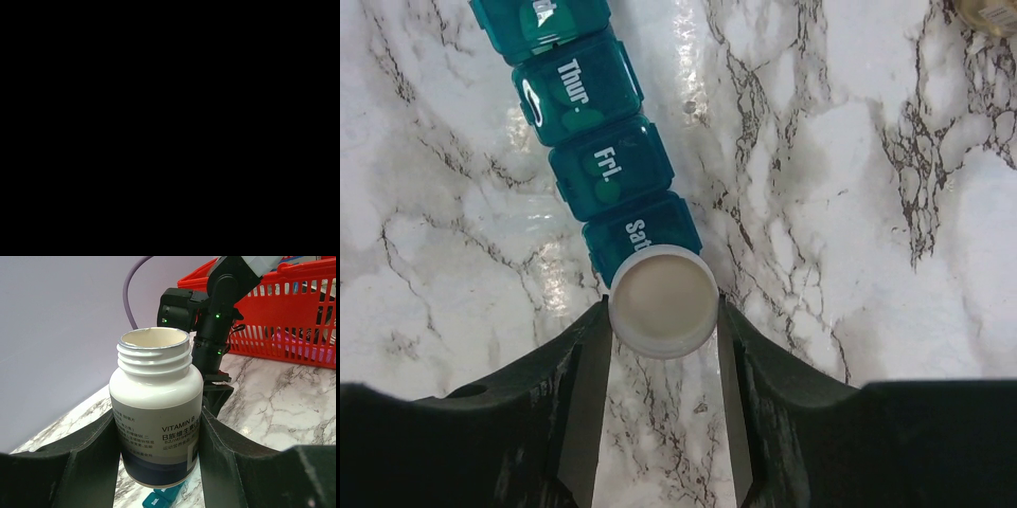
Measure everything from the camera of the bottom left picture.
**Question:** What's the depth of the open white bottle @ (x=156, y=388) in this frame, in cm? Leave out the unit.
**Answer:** 9.2

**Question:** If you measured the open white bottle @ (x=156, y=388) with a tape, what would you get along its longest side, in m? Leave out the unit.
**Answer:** 0.091

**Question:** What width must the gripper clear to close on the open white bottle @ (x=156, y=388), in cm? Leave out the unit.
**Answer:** 4.6

